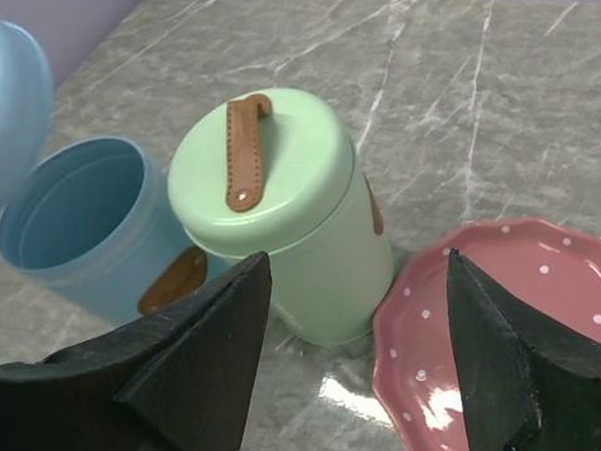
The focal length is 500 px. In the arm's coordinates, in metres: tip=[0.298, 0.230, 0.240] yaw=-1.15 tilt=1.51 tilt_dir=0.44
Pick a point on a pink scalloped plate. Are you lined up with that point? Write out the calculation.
Pink scalloped plate: at (563, 271)
Where the gripper would land if lowered vertically: (453, 432)
Gap right in the picture ≈ 0.090 m
Gap up in the picture ≈ 0.103 m
Picture right, in the arm's axes = (cos(yaw), sin(yaw)) = (cos(-1.15), sin(-1.15)) = (0.408, -0.913)
Picture up, in the arm's axes = (-sin(yaw), cos(yaw)) = (0.913, 0.408)
Move = gap right × picture right + gap up × picture up = 0.090 × (0.408, -0.913) + 0.103 × (0.913, 0.408) = (0.131, -0.040) m
New position = tip + move = (0.298, 0.230) + (0.131, -0.040) = (0.429, 0.190) m
Distance to move = √(0.131² + (-0.040)²) = 0.137 m
Lined up (within 0.02 m)? 0.137 ≥ 0.02, so no
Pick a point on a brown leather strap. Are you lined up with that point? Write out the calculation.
Brown leather strap: at (245, 168)
Where the gripper would land if lowered vertically: (453, 432)
Gap right in the picture ≈ -0.078 m
Gap up in the picture ≈ 0.096 m
Picture right, in the arm's axes = (cos(yaw), sin(yaw)) = (cos(-1.15), sin(-1.15)) = (0.408, -0.913)
Picture up, in the arm's axes = (-sin(yaw), cos(yaw)) = (0.913, 0.408)
Move = gap right × picture right + gap up × picture up = -0.078 × (0.408, -0.913) + 0.096 × (0.913, 0.408) = (0.056, 0.110) m
New position = tip + move = (0.298, 0.230) + (0.056, 0.110) = (0.354, 0.340) m
Distance to move = √(0.056² + 0.110²) = 0.123 m
Lined up (within 0.02 m)? 0.123 ≥ 0.02, so no
